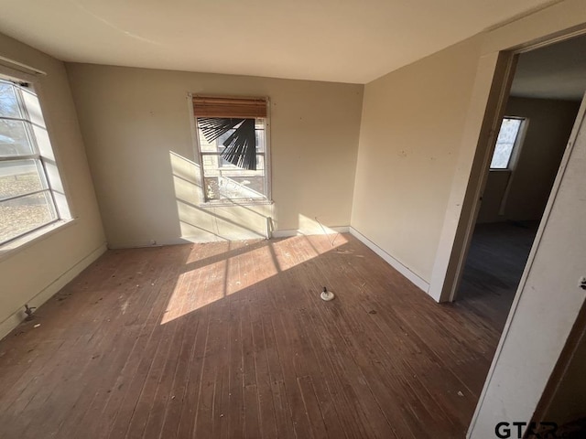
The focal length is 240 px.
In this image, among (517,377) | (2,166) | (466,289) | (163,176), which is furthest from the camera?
(163,176)

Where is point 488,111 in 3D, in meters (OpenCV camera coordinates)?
(1.56, -0.86, 1.88)

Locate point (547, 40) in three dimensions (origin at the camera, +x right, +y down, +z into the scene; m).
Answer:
(1.69, -1.19, 1.56)

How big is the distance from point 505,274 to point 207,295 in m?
3.59

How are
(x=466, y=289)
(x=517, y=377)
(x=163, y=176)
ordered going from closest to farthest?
(x=517, y=377) → (x=466, y=289) → (x=163, y=176)

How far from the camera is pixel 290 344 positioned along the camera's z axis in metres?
1.88

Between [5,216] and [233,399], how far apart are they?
2473mm

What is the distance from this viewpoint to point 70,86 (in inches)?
110

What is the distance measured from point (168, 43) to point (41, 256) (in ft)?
7.80

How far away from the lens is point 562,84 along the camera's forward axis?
126 inches

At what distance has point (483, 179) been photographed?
6.75 ft

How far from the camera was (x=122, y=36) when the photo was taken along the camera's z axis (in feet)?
6.66

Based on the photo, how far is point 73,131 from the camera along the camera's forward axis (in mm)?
2822

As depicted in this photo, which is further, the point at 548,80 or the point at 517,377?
the point at 548,80

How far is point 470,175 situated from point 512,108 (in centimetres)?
363

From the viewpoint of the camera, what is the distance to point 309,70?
9.66ft

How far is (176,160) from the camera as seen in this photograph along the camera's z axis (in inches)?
130

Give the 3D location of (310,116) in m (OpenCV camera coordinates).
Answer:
(0.27, -1.55, 3.54)

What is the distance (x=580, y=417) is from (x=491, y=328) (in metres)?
1.06

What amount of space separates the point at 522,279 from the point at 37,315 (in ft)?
11.5

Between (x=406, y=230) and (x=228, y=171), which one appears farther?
(x=228, y=171)

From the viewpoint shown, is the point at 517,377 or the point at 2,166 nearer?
the point at 517,377

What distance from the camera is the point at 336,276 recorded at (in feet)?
9.42
